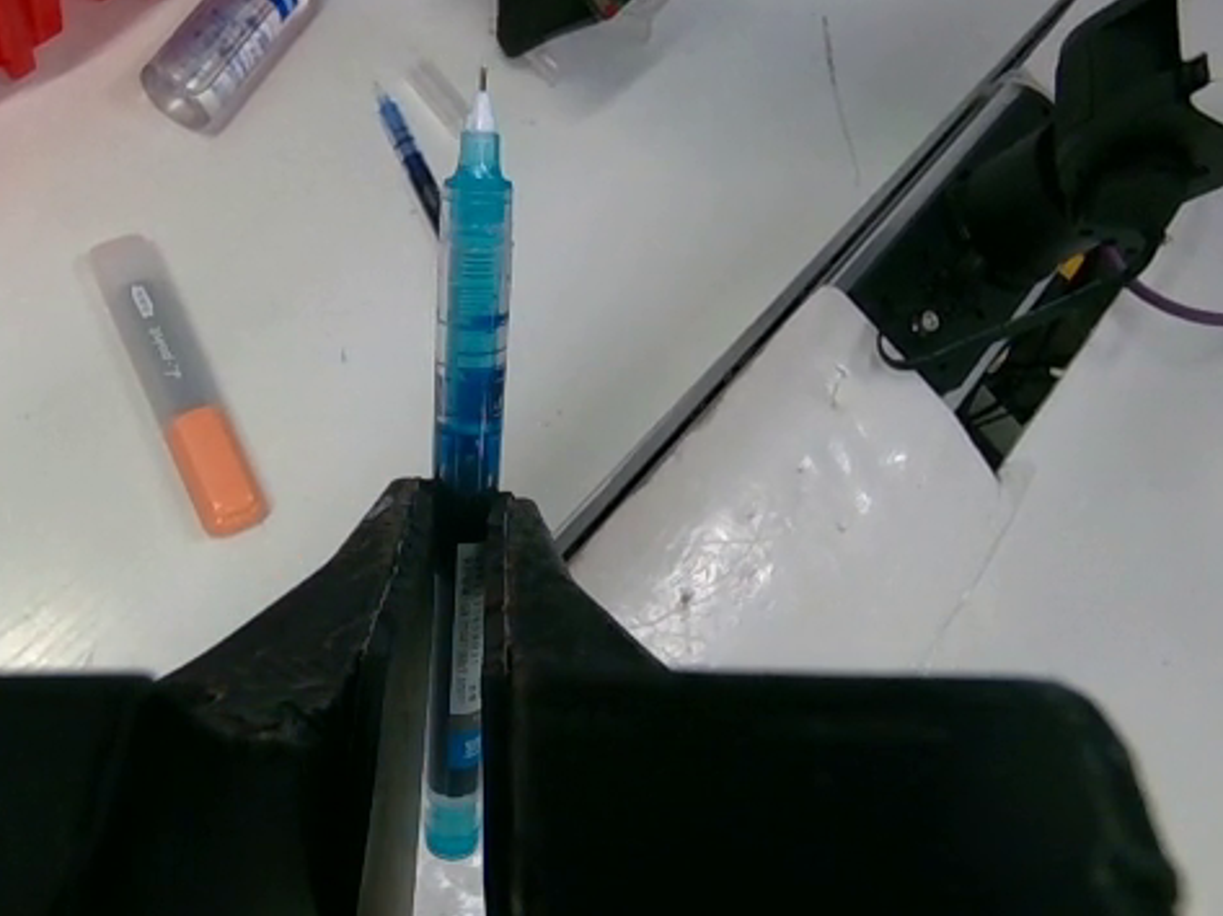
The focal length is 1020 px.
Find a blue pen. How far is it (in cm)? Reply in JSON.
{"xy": [471, 363], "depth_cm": 13.6}
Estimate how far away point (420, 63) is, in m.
0.456
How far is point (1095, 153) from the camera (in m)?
0.417
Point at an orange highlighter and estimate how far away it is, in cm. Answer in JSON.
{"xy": [179, 420], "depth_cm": 36.4}
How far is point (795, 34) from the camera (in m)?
0.535
